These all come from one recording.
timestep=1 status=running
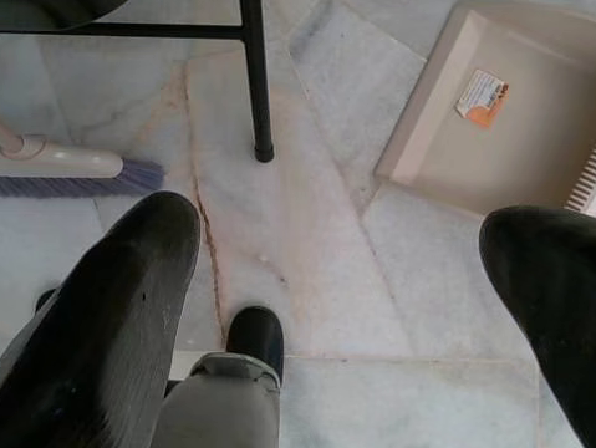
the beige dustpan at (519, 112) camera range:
25.0 inches.
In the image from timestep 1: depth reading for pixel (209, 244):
26.0 inches.
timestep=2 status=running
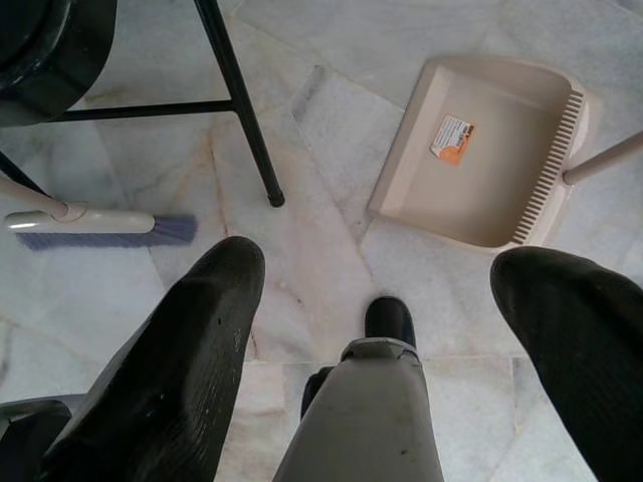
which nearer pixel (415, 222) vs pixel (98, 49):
Pixel (98, 49).
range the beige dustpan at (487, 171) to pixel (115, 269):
24.7 inches.
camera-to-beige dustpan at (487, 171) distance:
23.4 inches.
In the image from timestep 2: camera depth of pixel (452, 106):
24.1 inches.
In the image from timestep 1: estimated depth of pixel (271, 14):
26.3 inches.
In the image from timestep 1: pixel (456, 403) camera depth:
25.3 inches.
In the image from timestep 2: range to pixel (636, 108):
23.2 inches.
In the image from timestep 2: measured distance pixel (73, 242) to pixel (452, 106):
26.5 inches.
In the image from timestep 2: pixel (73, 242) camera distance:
27.8 inches.
